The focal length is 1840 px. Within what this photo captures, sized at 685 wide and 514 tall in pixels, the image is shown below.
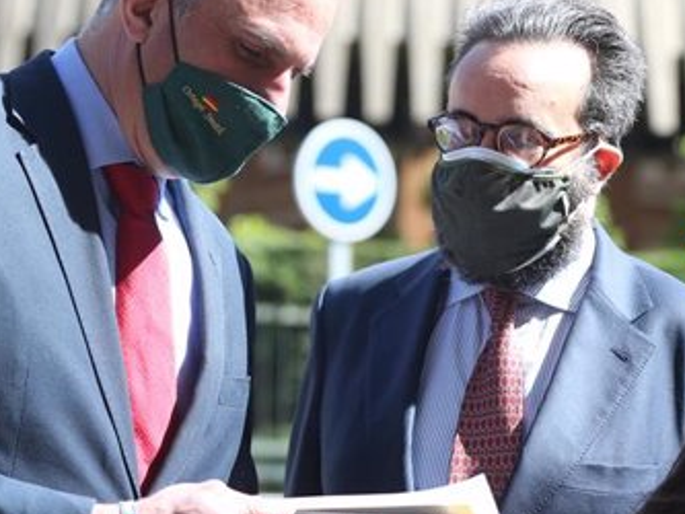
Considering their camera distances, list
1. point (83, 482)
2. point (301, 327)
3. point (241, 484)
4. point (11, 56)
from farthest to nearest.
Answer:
point (11, 56), point (301, 327), point (241, 484), point (83, 482)

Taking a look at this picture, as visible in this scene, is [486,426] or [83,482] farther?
[486,426]

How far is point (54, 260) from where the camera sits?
2.78m

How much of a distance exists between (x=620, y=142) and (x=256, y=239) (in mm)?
11103

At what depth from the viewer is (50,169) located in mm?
2873

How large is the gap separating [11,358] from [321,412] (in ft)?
2.89

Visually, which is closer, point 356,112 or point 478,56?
point 478,56

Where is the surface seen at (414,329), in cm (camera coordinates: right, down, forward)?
(13, 13, 338)

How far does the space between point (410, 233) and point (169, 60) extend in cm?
1633

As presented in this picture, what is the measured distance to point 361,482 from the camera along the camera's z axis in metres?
3.24

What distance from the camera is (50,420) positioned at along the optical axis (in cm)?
270

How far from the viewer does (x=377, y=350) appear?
3.39 meters

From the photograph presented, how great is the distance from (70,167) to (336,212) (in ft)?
25.5

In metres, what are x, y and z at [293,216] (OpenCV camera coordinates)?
(-0.55, -0.45, 20.76)

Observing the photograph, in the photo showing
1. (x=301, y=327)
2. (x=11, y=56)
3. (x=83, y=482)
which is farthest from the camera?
(x=11, y=56)

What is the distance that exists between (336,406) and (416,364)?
6.9 inches

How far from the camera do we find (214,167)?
9.86 feet

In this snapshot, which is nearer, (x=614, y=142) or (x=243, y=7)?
(x=243, y=7)

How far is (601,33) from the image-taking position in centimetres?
345

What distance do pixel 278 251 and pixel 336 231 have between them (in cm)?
388

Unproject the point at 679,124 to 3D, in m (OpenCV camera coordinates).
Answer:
(3.68, -1.45, 19.92)

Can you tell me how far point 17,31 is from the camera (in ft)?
62.5

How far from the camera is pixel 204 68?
2965 millimetres
